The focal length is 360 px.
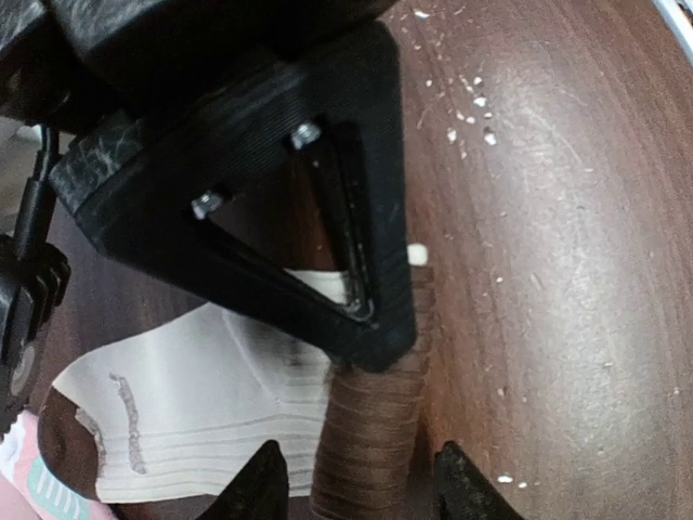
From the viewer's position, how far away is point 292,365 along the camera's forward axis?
0.398 feet

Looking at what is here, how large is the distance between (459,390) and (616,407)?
0.057m

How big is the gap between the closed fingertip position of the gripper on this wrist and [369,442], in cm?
0.6

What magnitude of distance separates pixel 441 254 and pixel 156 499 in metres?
0.169

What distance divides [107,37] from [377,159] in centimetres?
5.1

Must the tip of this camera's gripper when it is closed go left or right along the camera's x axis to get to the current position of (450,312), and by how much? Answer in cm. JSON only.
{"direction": "right", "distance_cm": 2.9}

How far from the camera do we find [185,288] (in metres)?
0.062

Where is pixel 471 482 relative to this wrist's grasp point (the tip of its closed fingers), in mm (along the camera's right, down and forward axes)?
(25, -6, -24)

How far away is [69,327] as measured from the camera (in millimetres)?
156

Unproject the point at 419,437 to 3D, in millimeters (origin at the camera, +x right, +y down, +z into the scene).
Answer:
(21, 55, 111)

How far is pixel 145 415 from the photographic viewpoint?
13.8 centimetres

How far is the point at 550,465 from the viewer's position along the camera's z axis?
10.0 cm

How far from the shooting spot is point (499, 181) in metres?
0.110

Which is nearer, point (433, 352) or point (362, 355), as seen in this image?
point (362, 355)

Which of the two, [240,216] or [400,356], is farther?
[240,216]

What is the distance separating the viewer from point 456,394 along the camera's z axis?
4.31 inches

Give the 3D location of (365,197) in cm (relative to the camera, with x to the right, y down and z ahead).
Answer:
(0.2, -1.5, 7.3)

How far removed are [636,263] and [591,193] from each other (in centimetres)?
2.8

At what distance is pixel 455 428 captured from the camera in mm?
109

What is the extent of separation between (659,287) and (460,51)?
110mm

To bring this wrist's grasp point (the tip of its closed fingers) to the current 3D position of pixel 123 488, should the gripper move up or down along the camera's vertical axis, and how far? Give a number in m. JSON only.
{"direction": "down", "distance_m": 0.053}

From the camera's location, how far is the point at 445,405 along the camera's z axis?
4.34 inches

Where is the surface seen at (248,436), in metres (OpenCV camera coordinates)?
(-0.041, 0.063, 0.125)

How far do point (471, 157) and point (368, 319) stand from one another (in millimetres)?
65

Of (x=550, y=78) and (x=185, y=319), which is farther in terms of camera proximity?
(x=185, y=319)
